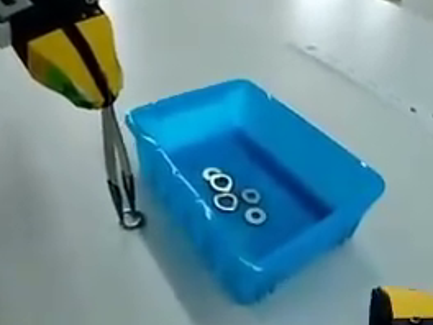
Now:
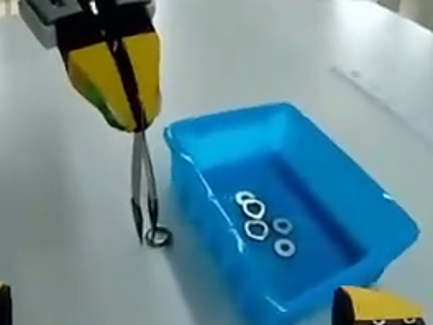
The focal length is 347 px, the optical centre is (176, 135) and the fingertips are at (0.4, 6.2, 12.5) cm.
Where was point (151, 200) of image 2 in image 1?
[126, 179]
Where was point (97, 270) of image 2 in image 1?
[75, 259]
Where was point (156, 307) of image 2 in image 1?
[137, 287]
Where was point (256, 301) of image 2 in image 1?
[230, 266]
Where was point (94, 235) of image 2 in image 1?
[68, 230]
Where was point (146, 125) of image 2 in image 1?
[113, 98]
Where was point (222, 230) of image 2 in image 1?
[191, 204]
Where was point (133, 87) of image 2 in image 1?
[94, 64]
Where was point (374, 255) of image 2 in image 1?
[341, 211]
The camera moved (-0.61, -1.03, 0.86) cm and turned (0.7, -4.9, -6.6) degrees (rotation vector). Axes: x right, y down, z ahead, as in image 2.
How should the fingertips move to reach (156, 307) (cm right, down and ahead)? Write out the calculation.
Same point in image 1: (137, 287)
Lens distortion: too large to triangulate
Depth ≈ 19.7 cm
Right of the camera ≈ -1.2 cm
Down from the camera ≈ 10.7 cm
From the fingertips = (right, down, depth) - fingertips = (-1.2, 10.7, 19.7) - (0.4, 6.2, 12.5) = (-1.6, 4.5, 7.2) cm
Between the fingers? no
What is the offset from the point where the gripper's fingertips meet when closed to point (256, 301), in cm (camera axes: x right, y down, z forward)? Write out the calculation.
Same point in image 1: (230, 266)
Lens distortion: too large to triangulate
Depth ≈ 16.4 cm
Right of the camera ≈ 4.2 cm
Down from the camera ≈ 8.7 cm
From the fingertips = (right, down, depth) - fingertips = (4.2, 8.7, 16.4) - (0.4, 6.2, 12.5) = (3.8, 2.5, 3.9) cm
Between the fingers? no
